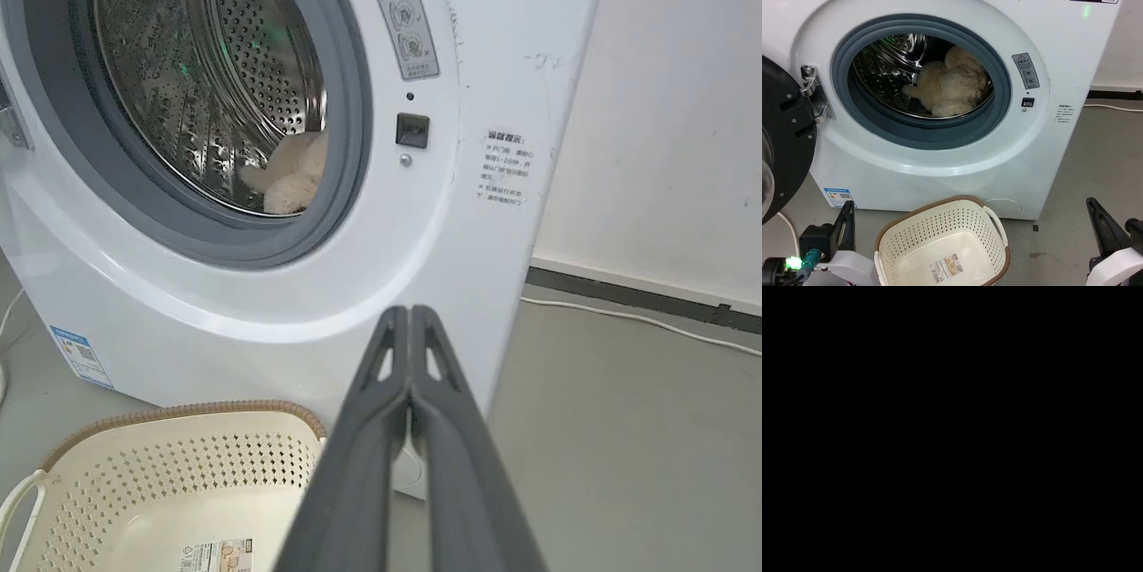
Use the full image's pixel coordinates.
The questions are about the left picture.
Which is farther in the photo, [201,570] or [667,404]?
[667,404]

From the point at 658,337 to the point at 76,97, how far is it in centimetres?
93.9

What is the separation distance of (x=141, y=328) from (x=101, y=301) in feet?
0.188

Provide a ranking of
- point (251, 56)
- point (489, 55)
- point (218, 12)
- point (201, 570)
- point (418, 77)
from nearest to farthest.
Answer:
point (489, 55)
point (418, 77)
point (201, 570)
point (218, 12)
point (251, 56)

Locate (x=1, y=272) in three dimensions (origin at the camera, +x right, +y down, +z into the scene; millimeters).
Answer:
(-794, -28, 973)

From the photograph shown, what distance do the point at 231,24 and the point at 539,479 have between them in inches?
30.45

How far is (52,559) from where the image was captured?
0.457m

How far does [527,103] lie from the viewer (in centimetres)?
26.5

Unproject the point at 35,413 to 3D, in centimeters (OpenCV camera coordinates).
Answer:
(-52.0, 19.2, 69.8)

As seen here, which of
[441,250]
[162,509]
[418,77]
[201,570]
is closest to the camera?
[418,77]

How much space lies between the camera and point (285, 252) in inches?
16.80

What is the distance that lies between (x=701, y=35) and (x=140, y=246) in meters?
0.778

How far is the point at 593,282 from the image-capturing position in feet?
2.950

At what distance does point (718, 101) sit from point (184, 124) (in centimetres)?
75.1

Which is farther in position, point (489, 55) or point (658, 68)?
point (658, 68)

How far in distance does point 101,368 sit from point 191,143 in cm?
34.6

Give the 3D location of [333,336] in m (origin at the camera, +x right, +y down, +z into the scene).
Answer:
(-0.046, 0.047, 0.441)

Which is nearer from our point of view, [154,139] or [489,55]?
[489,55]

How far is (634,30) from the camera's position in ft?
2.126

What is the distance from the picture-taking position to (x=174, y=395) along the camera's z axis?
0.633 m

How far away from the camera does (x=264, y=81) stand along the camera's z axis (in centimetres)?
73.3

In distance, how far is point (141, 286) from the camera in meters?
0.527

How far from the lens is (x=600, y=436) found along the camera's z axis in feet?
2.231
